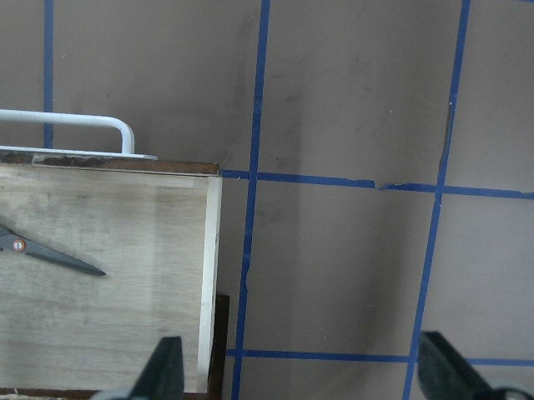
Operator: Left of the end effector or right of it, where's the scissors at (12, 242)?
[A] left
[B] right
Robot: A
Operator: What forward advance puts the fingertips level with the scissors at (12, 242)?
[A] 40 cm
[B] 18 cm
Robot: B
